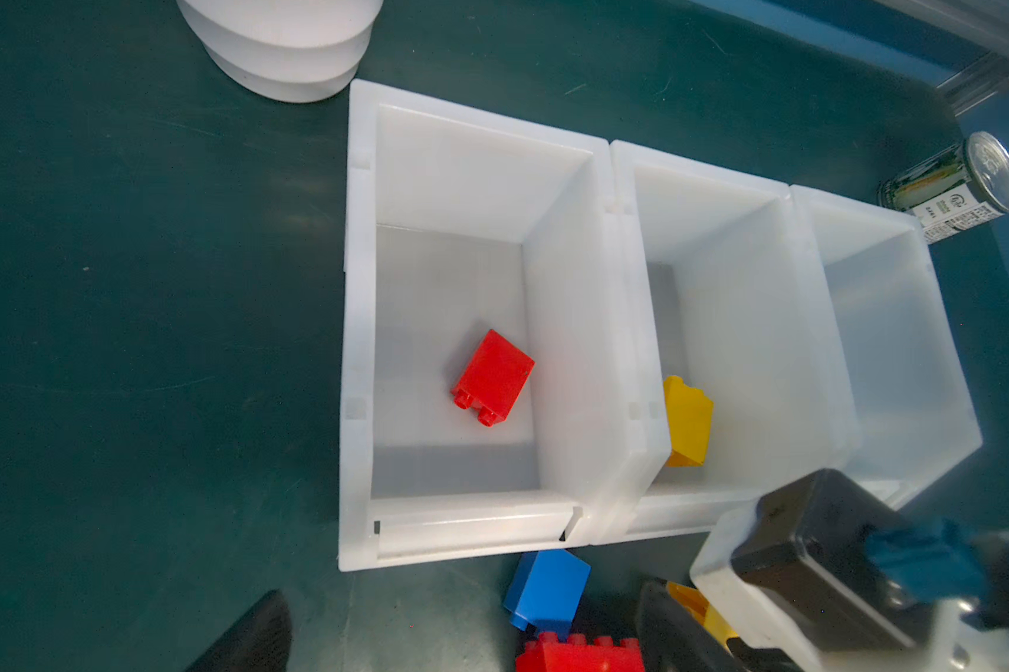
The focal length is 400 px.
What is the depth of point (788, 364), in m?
0.208
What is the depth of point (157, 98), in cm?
20.9
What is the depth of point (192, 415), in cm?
18.5
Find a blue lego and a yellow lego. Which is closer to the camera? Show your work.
Blue lego: pixel (549, 580), depth ≈ 20.4 cm
Yellow lego: pixel (687, 403), depth ≈ 22.8 cm
Depths: 20.4 < 22.8
Closer: blue lego
